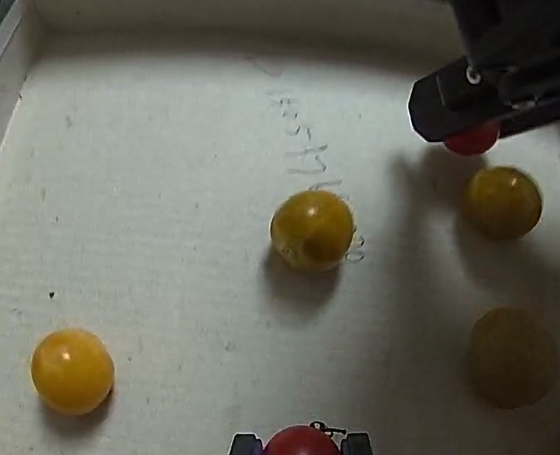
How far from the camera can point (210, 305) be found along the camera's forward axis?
13.8cm

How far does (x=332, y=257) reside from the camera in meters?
0.130

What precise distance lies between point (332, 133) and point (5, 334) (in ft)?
0.384

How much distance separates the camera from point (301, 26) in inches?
6.74

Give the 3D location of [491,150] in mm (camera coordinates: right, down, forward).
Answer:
(71, -28, 163)

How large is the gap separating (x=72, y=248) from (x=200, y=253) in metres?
0.039

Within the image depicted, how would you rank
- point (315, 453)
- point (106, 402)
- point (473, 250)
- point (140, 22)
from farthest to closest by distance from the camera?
point (140, 22)
point (473, 250)
point (106, 402)
point (315, 453)

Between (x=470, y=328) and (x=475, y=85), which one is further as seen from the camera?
(x=470, y=328)

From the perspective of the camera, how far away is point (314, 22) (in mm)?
169

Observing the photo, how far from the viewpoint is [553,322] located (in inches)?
5.57

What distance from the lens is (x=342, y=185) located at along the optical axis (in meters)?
0.154

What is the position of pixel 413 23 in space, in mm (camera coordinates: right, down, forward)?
(44, -72, 163)

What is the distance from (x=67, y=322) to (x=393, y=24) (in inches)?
5.55

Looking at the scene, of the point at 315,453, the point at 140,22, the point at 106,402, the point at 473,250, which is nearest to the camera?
the point at 315,453

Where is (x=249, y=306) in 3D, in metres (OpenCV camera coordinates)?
(-0.008, 0.021, 0.138)

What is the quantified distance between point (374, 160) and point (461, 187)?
2.9cm

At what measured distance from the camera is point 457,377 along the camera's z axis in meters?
0.133

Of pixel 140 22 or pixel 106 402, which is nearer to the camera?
pixel 106 402

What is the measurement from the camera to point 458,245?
0.148 metres

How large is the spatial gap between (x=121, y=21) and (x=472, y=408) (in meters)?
0.174

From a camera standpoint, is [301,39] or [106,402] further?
[301,39]

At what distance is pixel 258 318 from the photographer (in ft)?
0.450

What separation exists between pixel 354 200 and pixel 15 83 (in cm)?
12.5
